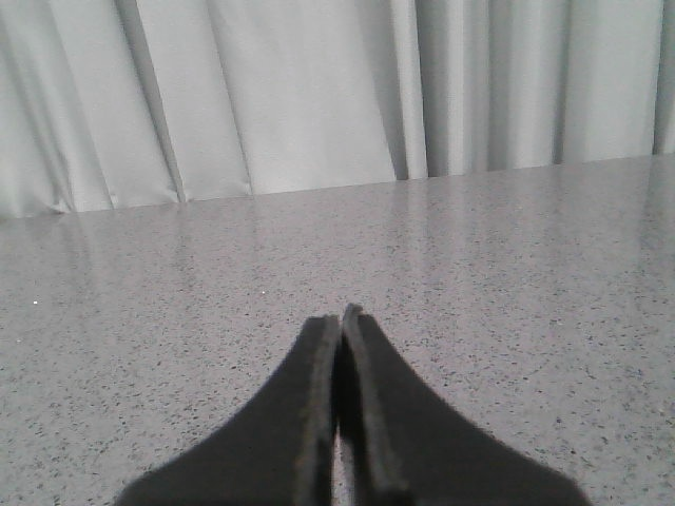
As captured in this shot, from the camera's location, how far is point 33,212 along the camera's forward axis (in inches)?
27.22

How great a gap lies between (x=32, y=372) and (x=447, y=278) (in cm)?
28.5

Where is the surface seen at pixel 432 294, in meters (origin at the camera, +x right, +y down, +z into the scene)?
(0.068, 0.047, 0.370)

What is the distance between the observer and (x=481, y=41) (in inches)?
26.52

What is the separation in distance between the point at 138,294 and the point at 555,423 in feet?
1.040

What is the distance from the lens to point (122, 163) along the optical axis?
2.203ft

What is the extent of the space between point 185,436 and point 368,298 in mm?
162

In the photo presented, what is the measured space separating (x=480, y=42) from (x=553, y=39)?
92 millimetres

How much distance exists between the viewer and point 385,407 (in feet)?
0.250

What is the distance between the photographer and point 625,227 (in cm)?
46.1

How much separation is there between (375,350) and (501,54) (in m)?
0.678

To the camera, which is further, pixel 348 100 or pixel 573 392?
pixel 348 100

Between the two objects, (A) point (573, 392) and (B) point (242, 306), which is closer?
(A) point (573, 392)

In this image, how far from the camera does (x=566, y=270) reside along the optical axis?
0.390 m

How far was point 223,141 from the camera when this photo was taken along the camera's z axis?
2.196ft

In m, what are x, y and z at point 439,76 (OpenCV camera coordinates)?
(0.133, -0.202, 0.686)

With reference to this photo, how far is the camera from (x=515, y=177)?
2.177 feet

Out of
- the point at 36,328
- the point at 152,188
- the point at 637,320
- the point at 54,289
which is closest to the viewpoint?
the point at 637,320

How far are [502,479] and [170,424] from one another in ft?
0.776

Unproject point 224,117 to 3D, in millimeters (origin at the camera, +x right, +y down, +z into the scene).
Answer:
(-146, -143, 661)

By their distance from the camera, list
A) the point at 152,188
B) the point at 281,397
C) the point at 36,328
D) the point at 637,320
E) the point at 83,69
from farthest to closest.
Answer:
the point at 152,188 → the point at 83,69 → the point at 36,328 → the point at 637,320 → the point at 281,397

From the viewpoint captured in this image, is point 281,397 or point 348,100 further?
point 348,100

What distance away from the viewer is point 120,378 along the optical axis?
11.98 inches
